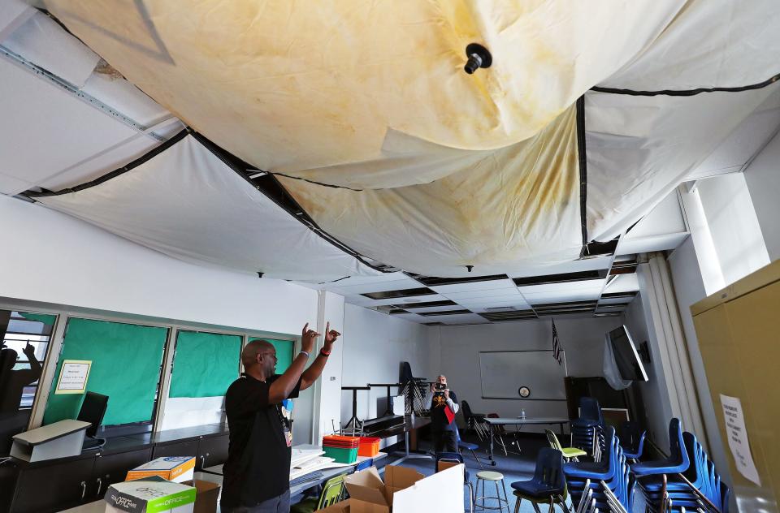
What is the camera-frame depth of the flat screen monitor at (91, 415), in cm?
282.4
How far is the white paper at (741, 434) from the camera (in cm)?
108.6
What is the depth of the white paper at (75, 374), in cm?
288.9
